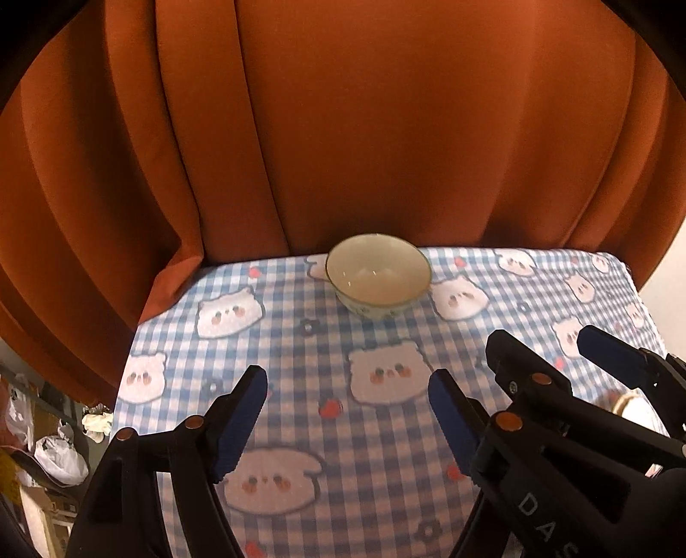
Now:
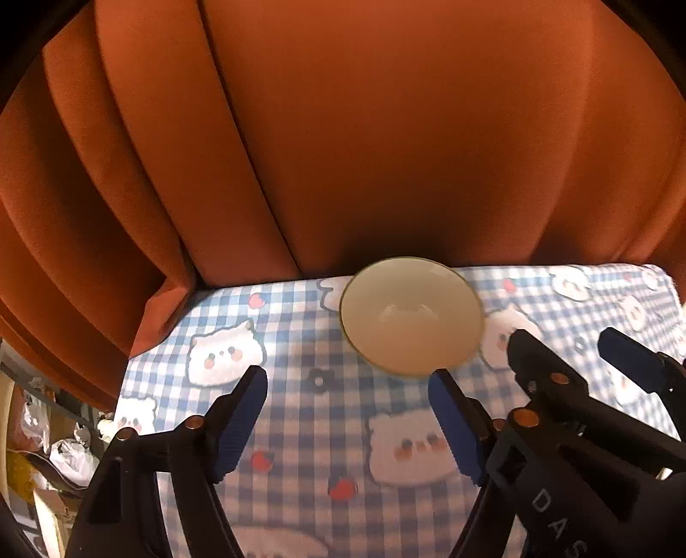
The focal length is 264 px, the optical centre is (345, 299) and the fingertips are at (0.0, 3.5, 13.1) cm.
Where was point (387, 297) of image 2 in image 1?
[362, 261]
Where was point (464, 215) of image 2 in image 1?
[420, 204]
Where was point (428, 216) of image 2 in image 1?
[392, 204]
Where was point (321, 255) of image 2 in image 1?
[308, 234]
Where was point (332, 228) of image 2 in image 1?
[318, 212]
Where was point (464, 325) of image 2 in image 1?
[417, 279]
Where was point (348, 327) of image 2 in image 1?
[334, 280]
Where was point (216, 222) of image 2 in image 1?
[230, 204]
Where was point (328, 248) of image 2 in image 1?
[313, 228]
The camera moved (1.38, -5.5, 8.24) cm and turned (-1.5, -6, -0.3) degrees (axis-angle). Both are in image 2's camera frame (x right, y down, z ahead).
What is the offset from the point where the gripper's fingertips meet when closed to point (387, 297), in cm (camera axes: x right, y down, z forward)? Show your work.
Match in image 1: (362, 261)
Lens distortion: small
With the camera's turn undone = (362, 261) rotated by (1.5, 6, 0.3) degrees = (390, 254)
Shift in y = 254 - 297 = -43 px
Pixels from centre = 254 - 299 = -45 px
Depth = (focal length * move down - pixels from centre * move ahead) / shift = (264 * (-5.5) - (-45) * 8.24) / (-43) = (-1452 - (-370.8)) / (-43) = -1081.2 / (-43) = 25.1 cm
Right of the camera = (x - centre x) * depth / focal length = (387 - 345) * 25.1 / 264 = 4.0 cm
Down from the camera = (y - centre y) * depth / focal length = (297 - 299) * 25.1 / 264 = -0.2 cm
From the fingertips = (right, down, depth) - fingertips = (4.0, -0.2, 25.1) - (0.0, 3.5, 13.1) = (4.0, -3.7, 12.0) cm
If I closed now, would that point be between the fingertips? no
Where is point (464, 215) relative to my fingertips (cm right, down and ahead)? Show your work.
Match in image 1: (420, 204)
Lens distortion: significant, but it mostly cancels in the depth
With the camera's turn undone = (420, 204) rotated by (1.5, 6, 0.3) degrees = (452, 193)
Shift in y = 193 - 215 = -22 px
Pixels from centre = 193 - 299 = -106 px
Depth = (focal length * move down - pixels from centre * move ahead) / shift = (264 * (-5.5) - (-106) * 8.24) / (-22) = (-1452 - (-873.44)) / (-22) = -578.56 / (-22) = 26.3 cm
Right of the camera ≈ 13.3 cm
Down from the camera ≈ -9.4 cm
From the fingertips = (right, down, depth) - fingertips = (13.3, -9.4, 26.3) - (0.0, 3.5, 13.1) = (13.3, -12.9, 13.2) cm
If I closed now, would that point be between the fingertips? no
